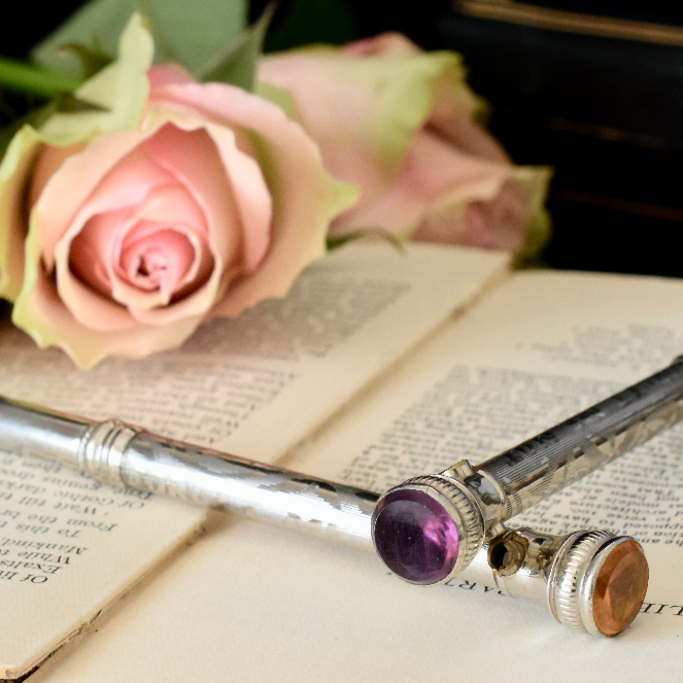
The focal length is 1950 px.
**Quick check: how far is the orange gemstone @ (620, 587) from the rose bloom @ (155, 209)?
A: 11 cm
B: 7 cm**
A

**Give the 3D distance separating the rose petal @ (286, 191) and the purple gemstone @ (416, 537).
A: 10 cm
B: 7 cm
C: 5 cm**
A

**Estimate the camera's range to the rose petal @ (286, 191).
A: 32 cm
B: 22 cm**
A

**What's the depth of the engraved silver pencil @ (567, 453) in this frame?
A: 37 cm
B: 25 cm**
B

